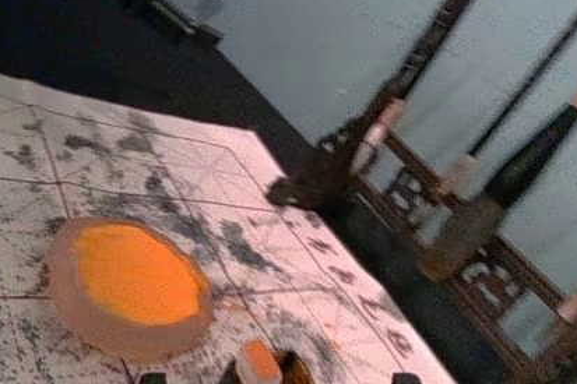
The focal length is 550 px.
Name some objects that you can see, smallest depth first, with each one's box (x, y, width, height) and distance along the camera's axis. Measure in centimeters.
bowl of orange powder: [48, 218, 166, 144]; 28.9 cm
dark wooden brush rack: [351, 134, 215, 239]; 38.5 cm

